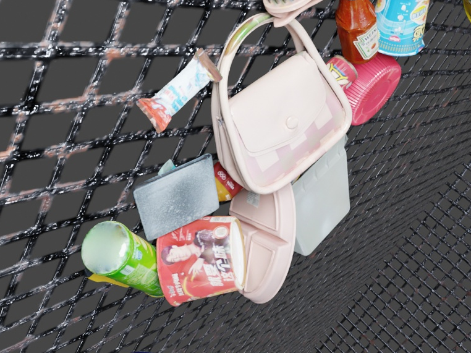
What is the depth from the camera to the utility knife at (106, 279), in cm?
86.4
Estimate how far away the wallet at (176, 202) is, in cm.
79.3
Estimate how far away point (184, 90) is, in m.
0.640
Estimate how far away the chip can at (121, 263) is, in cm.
81.9
